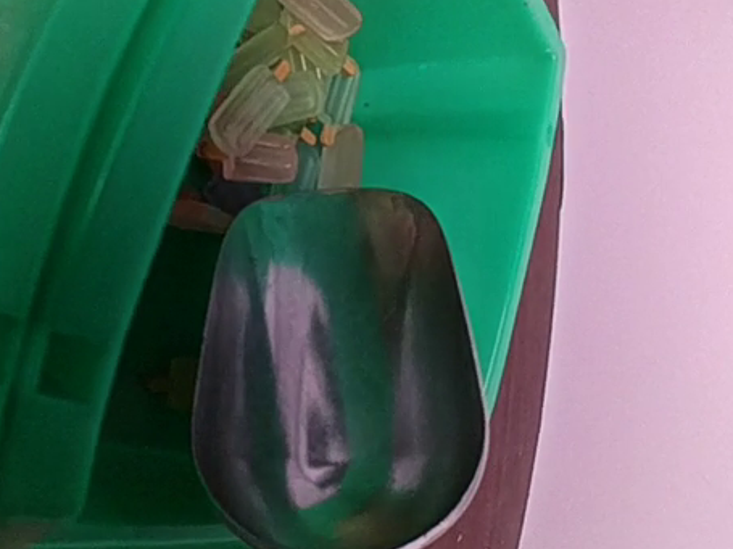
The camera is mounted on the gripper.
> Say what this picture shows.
It shows a shiny metal scoop over a green plastic container that holds small translucent popsicle-shaped pieces.
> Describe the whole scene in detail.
A shiny metal scoop is in the foreground, over a green plastic container. Inside the container is a pile of small, translucent popsicle-shaped pieces in pale green, pinkish and bluish tones, with little orange-tan tips. A pale pink surface fills the right side, with a strip of dark reddish-brown beside the container.
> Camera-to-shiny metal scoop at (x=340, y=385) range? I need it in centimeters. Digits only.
10.1
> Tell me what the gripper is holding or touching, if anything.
No gripper fingers are visible, so it's unclear.
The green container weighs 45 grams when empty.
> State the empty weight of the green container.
45 grams
